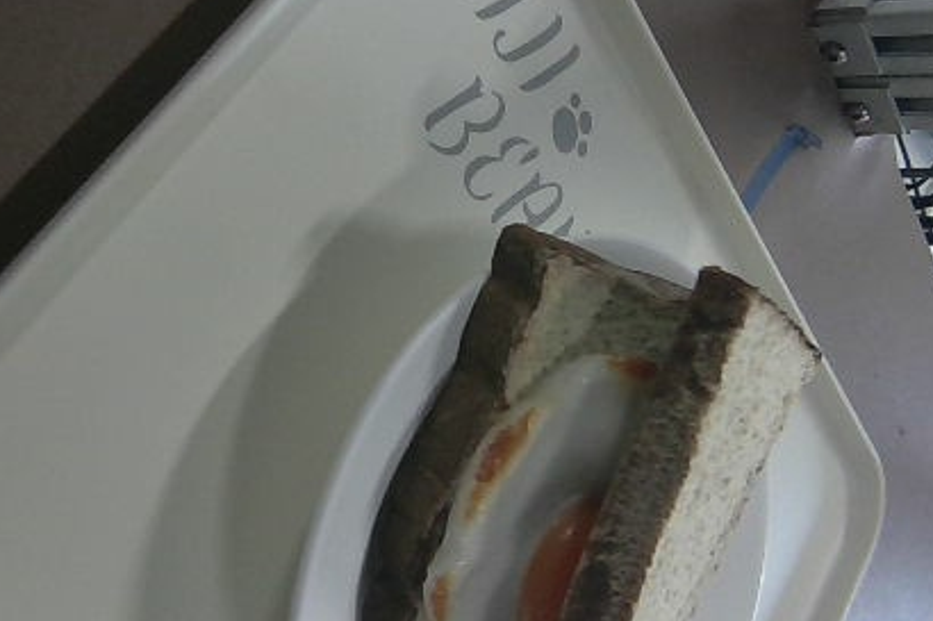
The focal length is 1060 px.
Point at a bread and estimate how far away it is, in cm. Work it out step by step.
Position in the image: (727, 360)
Endpoints: (419, 427), (715, 558)
Apparent size = √((715 - 419)² + (558 - 427)²) = 324 px
True size ≈ 8.4 cm
Depth = focal length × true size / apparent size = 1060 × 8.4 / 324 = 27.5 cm
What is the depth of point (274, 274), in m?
0.281
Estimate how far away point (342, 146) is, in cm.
29.4
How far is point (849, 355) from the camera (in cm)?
44.1
